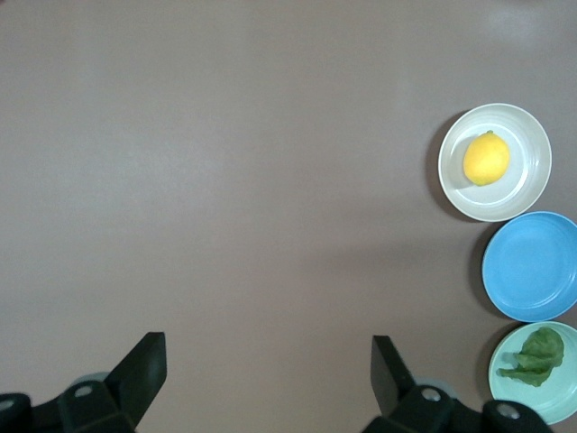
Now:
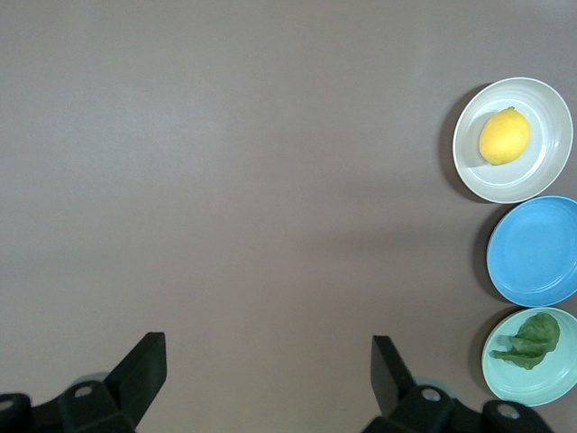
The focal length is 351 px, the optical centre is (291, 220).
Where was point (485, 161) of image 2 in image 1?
[471, 183]
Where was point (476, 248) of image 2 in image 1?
[471, 266]
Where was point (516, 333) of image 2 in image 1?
[520, 349]
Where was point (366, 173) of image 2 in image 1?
[358, 200]
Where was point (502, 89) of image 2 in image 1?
[480, 115]
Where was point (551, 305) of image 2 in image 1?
[551, 319]
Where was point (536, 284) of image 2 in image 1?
[534, 299]
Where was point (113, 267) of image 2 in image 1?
[118, 305]
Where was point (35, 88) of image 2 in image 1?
[44, 140]
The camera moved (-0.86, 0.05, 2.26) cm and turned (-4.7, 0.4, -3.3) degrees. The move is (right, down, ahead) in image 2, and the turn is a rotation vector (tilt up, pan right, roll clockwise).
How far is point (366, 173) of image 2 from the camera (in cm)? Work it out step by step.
Same point in image 1: (358, 200)
Lens distortion: small
Without the rotation = (358, 200) rotated by (4.7, -0.4, 3.3) degrees = (358, 175)
Parallax in x = 358 - 366 = -8 px, too small to triangulate
Depth by eye ≈ 57.7 cm
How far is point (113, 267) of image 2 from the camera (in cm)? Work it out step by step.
Same point in image 1: (118, 305)
Lens distortion: small
Without the rotation = (118, 305) rotated by (4.7, -0.4, 3.3) degrees = (114, 265)
Parallax in y = 265 - 267 = -2 px, too small to triangulate
Depth by eye ≈ 58.3 cm
